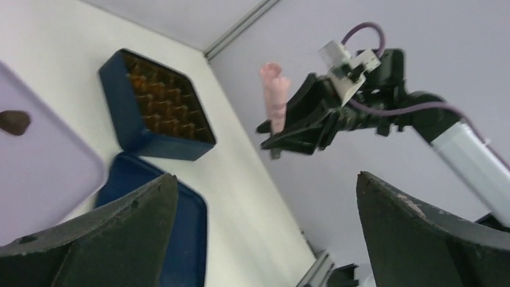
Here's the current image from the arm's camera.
The lilac tray at (x=32, y=173) is positioned to the gripper's left.
The gripper's remaining advance to be level with the lilac tray at (x=32, y=173) is 0.11 m.
